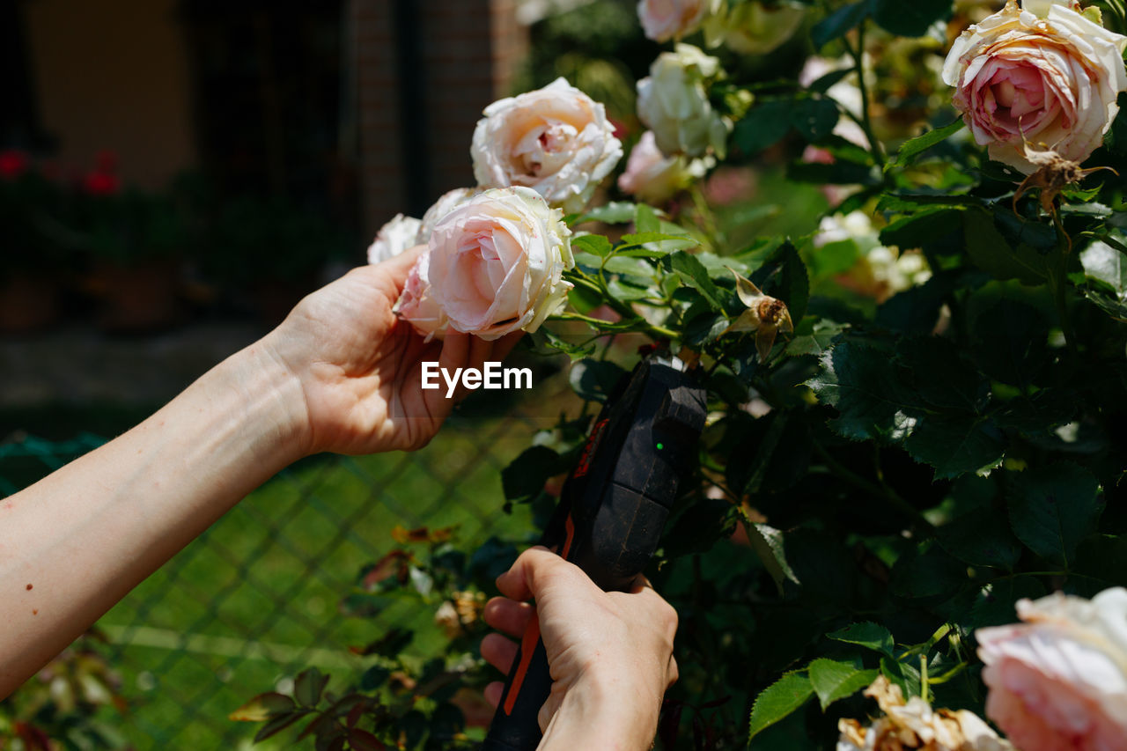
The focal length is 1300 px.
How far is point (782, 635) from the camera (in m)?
0.77
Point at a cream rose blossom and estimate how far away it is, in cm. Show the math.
Pixel: (494, 266)
Endpoints: (413, 322), (562, 217)
Size in pixels = sqrt((562 - 413)^2 + (322 - 217)^2) = 182 px
True size ≈ 10.4 cm
Distance from the camera = focal length * true size / size in pixels = 1300 * 10.4 / 182 = 74.3 cm
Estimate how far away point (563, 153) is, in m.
0.81
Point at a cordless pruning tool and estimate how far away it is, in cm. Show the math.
Pixel: (610, 514)
Endpoints: (502, 747), (677, 369)
Size in pixels = sqrt((677 - 502)^2 + (747 - 369)^2) = 417 px
True size ≈ 25.0 cm
Distance from the camera = focal length * true size / size in pixels = 1300 * 25.0 / 417 = 77.9 cm
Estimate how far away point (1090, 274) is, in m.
0.76
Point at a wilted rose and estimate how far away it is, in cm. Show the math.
Pixel: (917, 727)
Endpoints: (840, 721), (1011, 746)
Size in pixels = sqrt((1011 - 840)^2 + (746 - 721)^2) = 173 px
True size ≈ 7.9 cm
Distance from the camera = focal length * true size / size in pixels = 1300 * 7.9 / 173 = 59.4 cm
